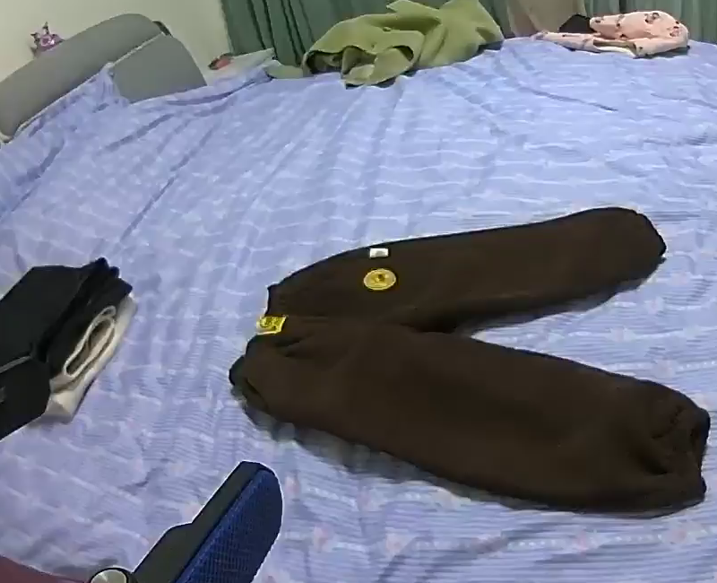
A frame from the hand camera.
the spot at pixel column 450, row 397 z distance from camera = 54 cm
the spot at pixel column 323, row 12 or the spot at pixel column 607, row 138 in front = The spot at pixel column 607, row 138
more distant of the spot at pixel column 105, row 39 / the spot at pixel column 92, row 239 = The spot at pixel column 105, row 39
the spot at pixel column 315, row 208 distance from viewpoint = 96 cm
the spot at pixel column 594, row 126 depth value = 98 cm
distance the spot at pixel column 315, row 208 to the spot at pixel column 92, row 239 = 53 cm
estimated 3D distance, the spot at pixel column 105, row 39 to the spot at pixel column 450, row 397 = 188 cm
